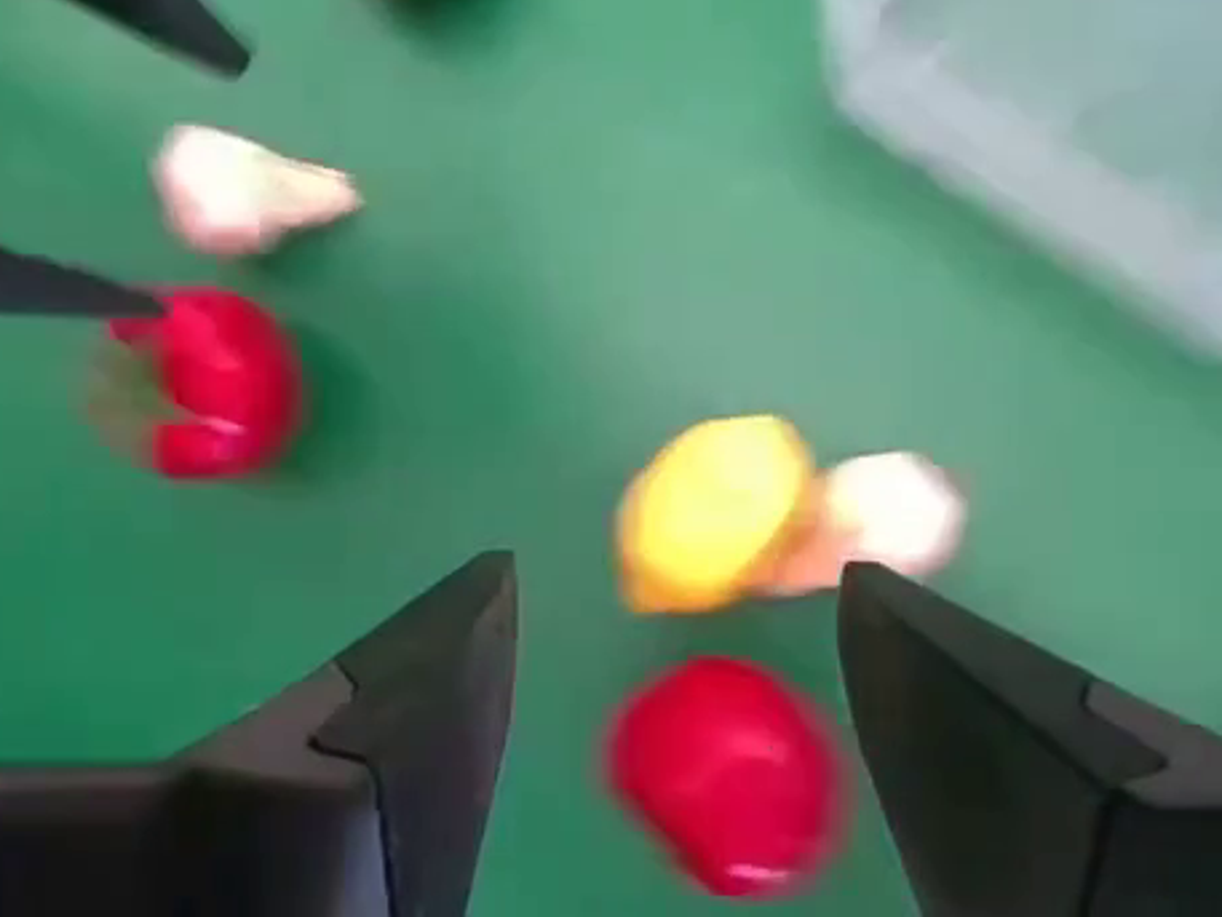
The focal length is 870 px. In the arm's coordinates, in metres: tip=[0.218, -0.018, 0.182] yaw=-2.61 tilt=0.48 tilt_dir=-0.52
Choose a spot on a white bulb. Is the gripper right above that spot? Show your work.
White bulb: at (894, 514)
Where the gripper would land: (766, 531)
Error right in the image ~ 0.035 m
Error up in the image ~ 0.005 m
Image right, in the arm's axes = (cos(yaw), sin(yaw)) = (cos(-2.61), sin(-2.61)) = (-0.862, -0.507)
Image up, in the arm's axes = (-sin(yaw), cos(yaw)) = (0.507, -0.862)
Move = error right * image right + error up * image up = 0.035 * (-0.862, -0.507) + 0.005 * (0.507, -0.862) = (-0.028, -0.022) m
New position = tip + move = (0.218, -0.018) + (-0.028, -0.022) = (0.190, -0.040) m
Length of the move = sqrt((-0.028)**2 + (-0.022)**2) = 0.036 m
Lined up (within 0.02 m)? 0.036 >= 0.02, so no
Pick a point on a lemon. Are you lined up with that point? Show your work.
Lemon: at (715, 506)
Where the gripper would land: (766, 531)
Error right in the image ~ -0.014 m
Error up in the image ~ 0.007 m
Image right, in the arm's axes = (cos(yaw), sin(yaw)) = (cos(-2.61), sin(-2.61)) = (-0.862, -0.507)
Image up, in the arm's axes = (-sin(yaw), cos(yaw)) = (0.507, -0.862)
Move = error right * image right + error up * image up = -0.014 * (-0.862, -0.507) + 0.007 * (0.507, -0.862) = (0.016, 0.001) m
New position = tip + move = (0.218, -0.018) + (0.016, 0.001) = (0.234, -0.017) m
Length of the move = sqrt(0.016**2 + 0.001**2) = 0.016 m
Lined up (within 0.02 m)? 0.016 < 0.02, so yes
